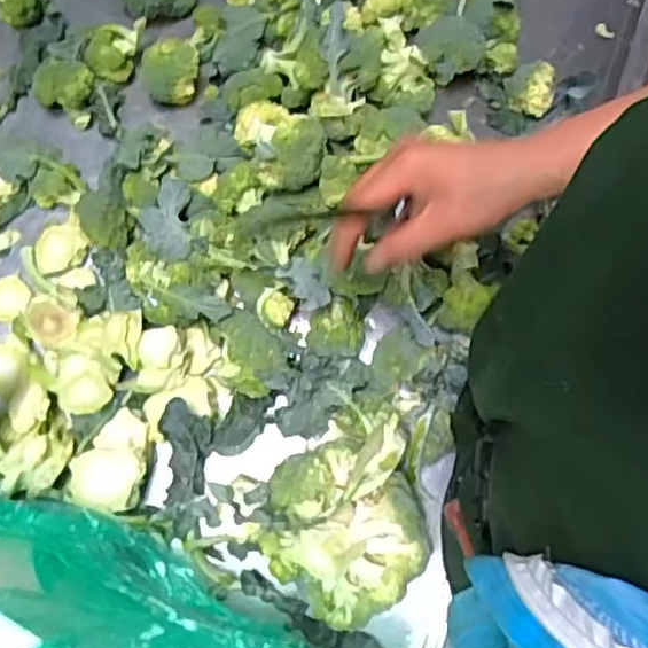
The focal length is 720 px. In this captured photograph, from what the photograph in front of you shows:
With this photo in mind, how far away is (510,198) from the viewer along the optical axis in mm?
432

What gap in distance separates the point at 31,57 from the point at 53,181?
5.67 inches

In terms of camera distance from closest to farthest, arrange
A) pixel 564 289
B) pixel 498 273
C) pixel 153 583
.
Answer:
1. pixel 564 289
2. pixel 153 583
3. pixel 498 273

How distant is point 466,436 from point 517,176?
0.187 metres

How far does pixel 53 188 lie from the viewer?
645mm

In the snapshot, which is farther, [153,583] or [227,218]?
[227,218]

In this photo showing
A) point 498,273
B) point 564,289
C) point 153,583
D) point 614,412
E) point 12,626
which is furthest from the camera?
point 498,273

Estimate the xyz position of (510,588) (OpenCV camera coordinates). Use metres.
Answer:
(0.075, 0.105, 0.307)

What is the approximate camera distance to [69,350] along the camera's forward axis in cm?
61.2

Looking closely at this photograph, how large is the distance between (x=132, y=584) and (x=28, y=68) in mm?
483

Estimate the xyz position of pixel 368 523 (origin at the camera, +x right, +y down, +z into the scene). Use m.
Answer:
(0.034, 0.150, 0.572)

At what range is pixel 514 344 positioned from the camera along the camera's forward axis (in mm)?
353

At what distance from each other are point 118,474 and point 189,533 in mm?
81

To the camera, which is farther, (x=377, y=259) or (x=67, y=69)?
(x=67, y=69)

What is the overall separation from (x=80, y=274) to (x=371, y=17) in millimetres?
360

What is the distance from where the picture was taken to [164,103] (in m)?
0.680

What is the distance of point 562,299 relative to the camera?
0.324 m

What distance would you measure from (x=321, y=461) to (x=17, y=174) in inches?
14.59

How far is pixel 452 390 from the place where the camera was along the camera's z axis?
1.997 ft

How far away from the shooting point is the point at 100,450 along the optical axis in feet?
1.969

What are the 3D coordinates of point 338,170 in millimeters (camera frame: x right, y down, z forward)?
(13, -135, 623)

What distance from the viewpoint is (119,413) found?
2.040 ft

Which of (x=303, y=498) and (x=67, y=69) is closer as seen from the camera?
(x=303, y=498)
